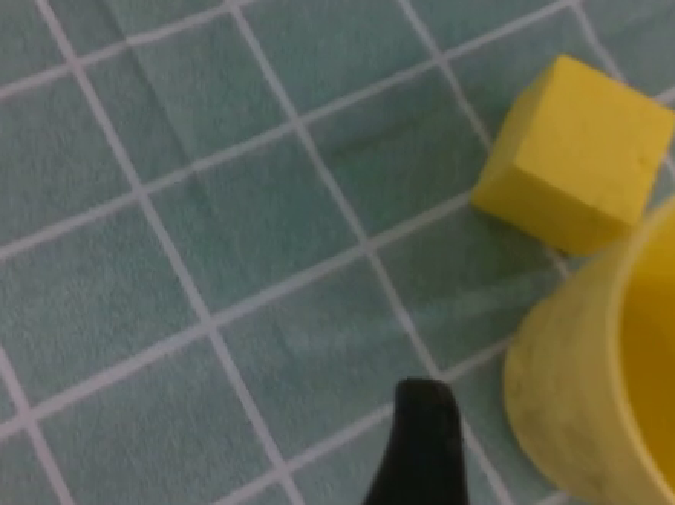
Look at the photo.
How much distance separates the camera from the spot at pixel (388, 312)? Report lengths in cm. Format: JSON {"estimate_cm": 24.8}
How much distance separates the camera from the spot at pixel (283, 340)? Report lengths in cm. Format: JSON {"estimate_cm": 24.0}
How much distance separates the camera from the spot at pixel (553, 0)? Report lengths in cm. Format: JSON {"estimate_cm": 28.5}
How much distance separates the camera from the spot at pixel (554, 253)? Report lengths in cm. Format: JSON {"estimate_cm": 26.1}
How much distance separates the camera from the spot at pixel (637, 167)? Report lengths in cm. Format: JSON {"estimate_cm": 23.3}
